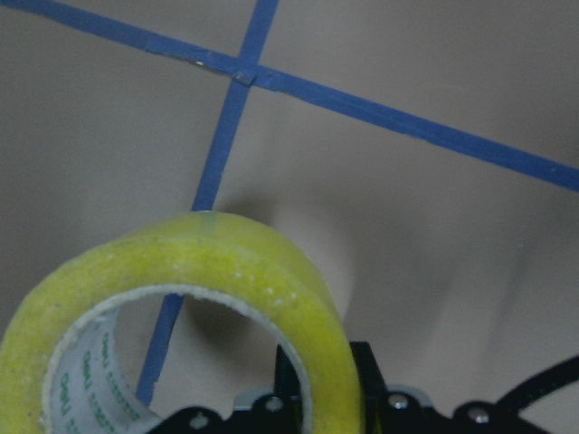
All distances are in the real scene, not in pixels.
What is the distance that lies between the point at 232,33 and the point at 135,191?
9.1 centimetres

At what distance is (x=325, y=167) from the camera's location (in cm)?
20.5

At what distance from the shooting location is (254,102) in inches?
8.05

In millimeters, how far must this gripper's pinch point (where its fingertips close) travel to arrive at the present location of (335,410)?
40

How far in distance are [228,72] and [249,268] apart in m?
0.124

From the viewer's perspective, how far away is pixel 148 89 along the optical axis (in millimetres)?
208

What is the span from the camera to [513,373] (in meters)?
0.208

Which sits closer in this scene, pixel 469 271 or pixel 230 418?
pixel 230 418

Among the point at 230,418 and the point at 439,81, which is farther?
the point at 439,81

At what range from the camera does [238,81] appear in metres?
0.204

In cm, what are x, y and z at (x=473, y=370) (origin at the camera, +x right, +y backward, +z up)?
(9.2, -21.0, -7.6)

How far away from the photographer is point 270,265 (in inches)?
4.58

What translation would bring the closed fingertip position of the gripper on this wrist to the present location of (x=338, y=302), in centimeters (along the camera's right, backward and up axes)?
(1.2, -5.1, 1.6)

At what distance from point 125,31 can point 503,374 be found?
0.830 ft

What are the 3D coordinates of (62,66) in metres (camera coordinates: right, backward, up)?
(-0.114, -0.210, 0.076)

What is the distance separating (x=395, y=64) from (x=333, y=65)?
29 millimetres

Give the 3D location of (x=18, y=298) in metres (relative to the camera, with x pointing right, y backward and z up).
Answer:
(-0.146, -0.224, -0.043)

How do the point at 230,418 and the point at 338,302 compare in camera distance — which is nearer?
the point at 230,418

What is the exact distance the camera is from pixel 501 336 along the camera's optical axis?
0.207 m

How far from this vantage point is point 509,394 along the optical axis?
0.209 metres

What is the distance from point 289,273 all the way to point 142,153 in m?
0.129

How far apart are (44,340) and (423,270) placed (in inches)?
6.36

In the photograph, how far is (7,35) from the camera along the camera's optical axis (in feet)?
0.691

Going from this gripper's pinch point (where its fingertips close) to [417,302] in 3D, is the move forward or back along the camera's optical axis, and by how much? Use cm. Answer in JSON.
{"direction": "forward", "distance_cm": 4.8}

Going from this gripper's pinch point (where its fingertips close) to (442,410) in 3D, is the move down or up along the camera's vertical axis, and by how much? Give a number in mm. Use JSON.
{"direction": "down", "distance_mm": 40}
